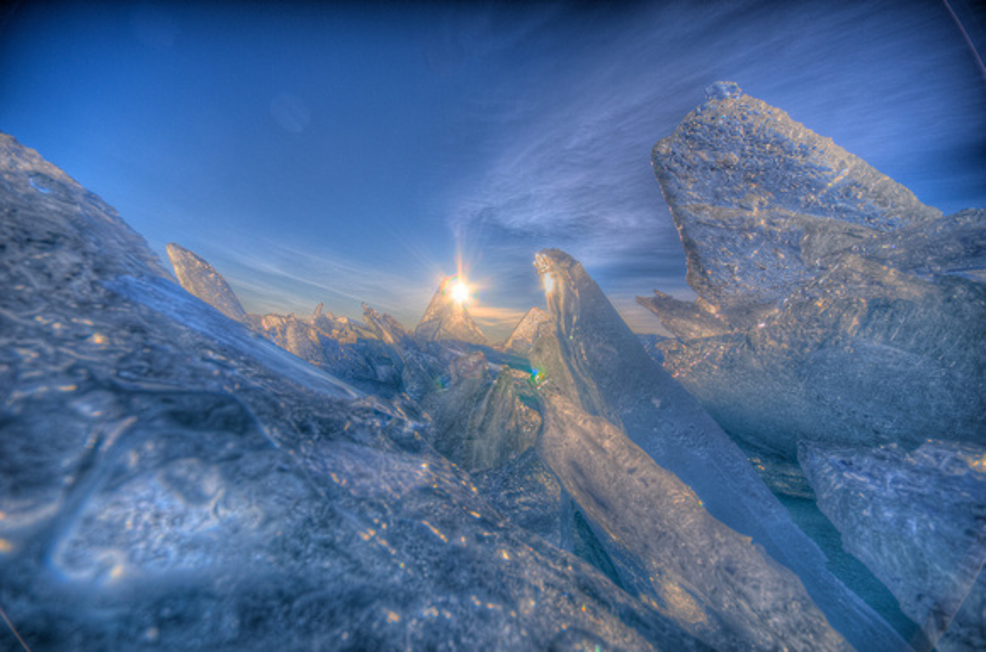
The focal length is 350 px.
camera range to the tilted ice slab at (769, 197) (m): 0.564
